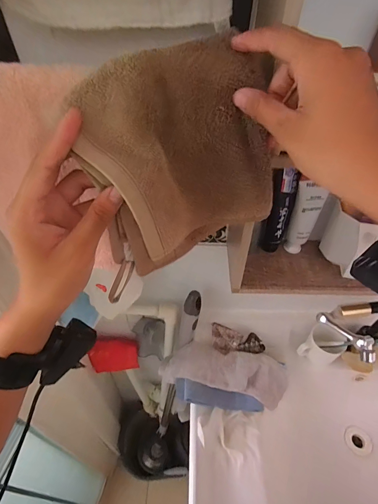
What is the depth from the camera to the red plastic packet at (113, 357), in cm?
79.5
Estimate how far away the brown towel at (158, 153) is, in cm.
25.5
